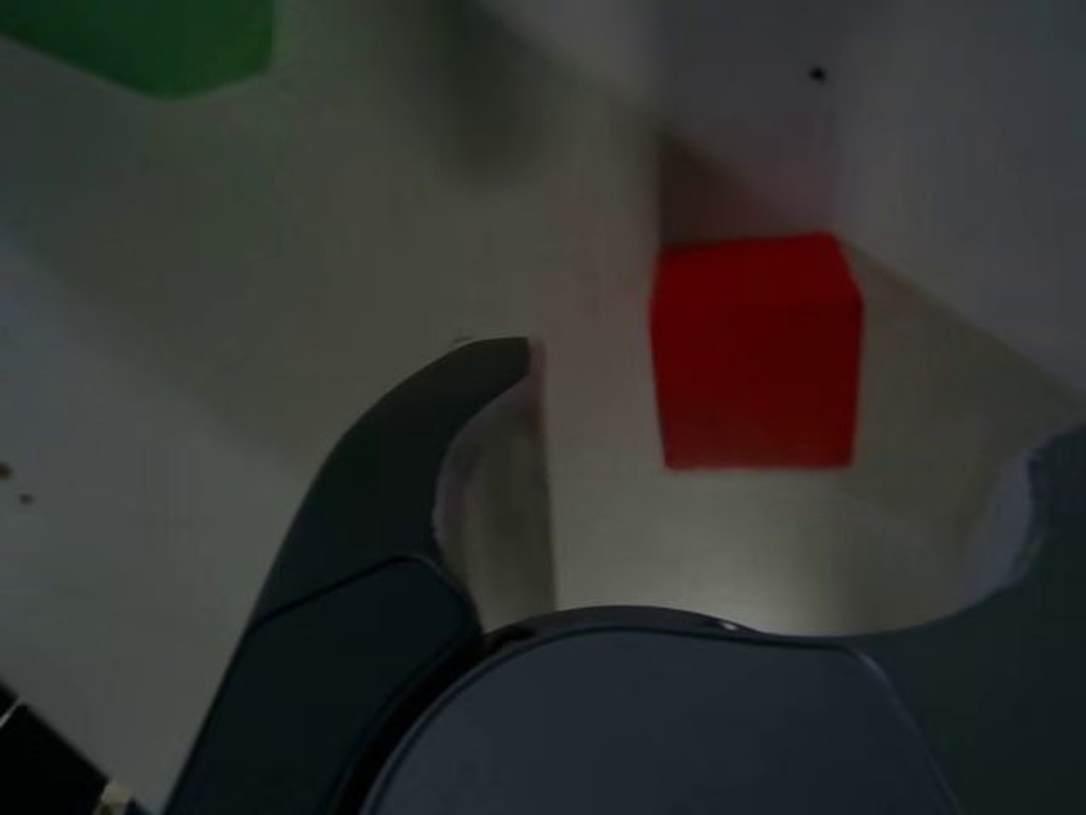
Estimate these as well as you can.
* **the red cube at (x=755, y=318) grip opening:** 4 centimetres
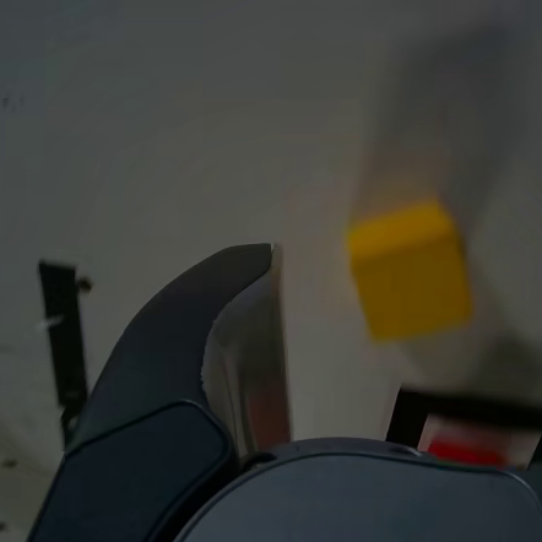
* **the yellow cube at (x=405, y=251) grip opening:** 4 centimetres
